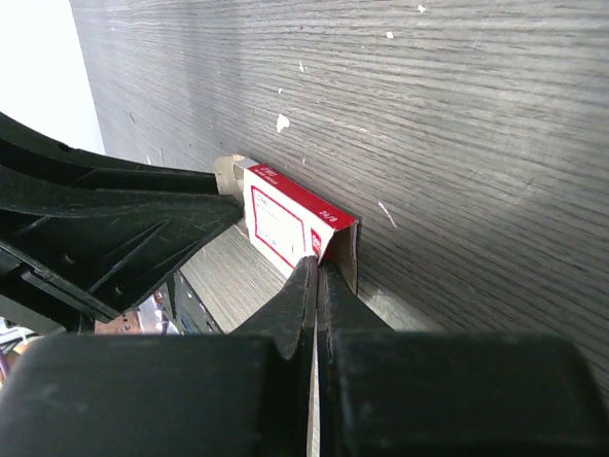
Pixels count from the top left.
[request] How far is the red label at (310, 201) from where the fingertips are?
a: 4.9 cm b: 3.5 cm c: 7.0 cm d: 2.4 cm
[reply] d
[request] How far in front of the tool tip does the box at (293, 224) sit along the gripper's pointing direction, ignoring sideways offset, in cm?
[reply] 1.5 cm
